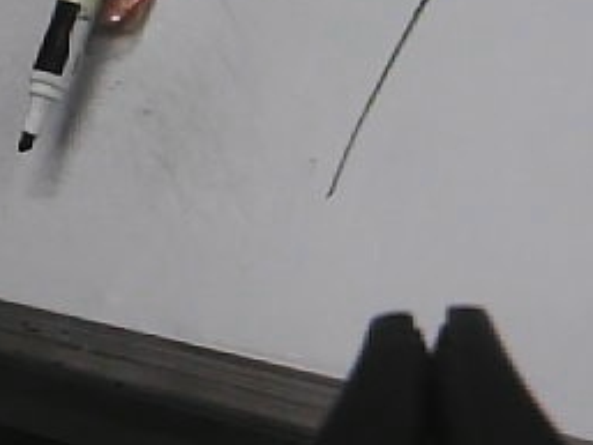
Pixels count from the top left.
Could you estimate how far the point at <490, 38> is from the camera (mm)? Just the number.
366
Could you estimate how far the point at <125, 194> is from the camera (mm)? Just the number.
429
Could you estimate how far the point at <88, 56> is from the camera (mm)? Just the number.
453
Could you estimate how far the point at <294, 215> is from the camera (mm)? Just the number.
391
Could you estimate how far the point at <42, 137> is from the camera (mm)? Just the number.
455
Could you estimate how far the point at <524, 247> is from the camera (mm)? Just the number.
347
